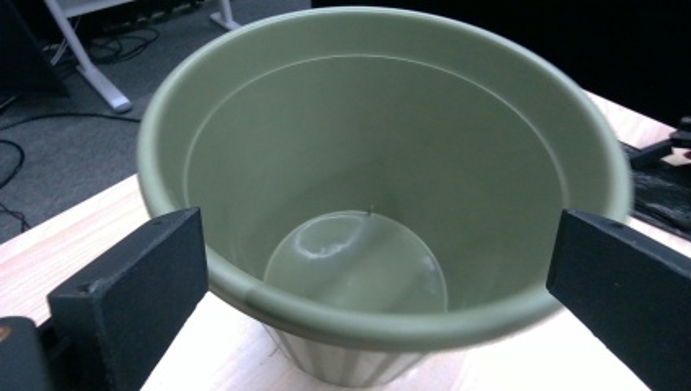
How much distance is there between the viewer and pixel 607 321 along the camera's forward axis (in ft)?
0.24

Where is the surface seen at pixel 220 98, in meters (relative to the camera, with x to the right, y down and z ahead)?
(-0.072, -0.056, 0.203)

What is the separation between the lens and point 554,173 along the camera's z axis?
0.18 meters

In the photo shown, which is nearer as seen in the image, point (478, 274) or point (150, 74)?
point (478, 274)

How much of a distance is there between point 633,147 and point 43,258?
0.67 m

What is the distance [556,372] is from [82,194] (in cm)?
142.5

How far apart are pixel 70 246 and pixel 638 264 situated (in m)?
0.41

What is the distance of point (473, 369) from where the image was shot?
28.2 cm

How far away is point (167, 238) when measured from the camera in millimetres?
69

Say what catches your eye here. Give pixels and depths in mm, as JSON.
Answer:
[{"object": "bucket", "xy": [383, 163], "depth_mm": 259}]

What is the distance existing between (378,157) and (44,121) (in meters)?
1.73

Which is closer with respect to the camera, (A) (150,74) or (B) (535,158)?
(B) (535,158)

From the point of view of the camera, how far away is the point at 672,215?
380 mm

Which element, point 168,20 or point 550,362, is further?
point 168,20

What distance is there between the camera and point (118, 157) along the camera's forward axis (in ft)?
4.34

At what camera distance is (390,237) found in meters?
0.26

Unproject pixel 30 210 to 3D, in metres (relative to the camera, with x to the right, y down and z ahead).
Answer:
(-1.037, 0.050, 1.153)

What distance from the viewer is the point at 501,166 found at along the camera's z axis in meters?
0.21
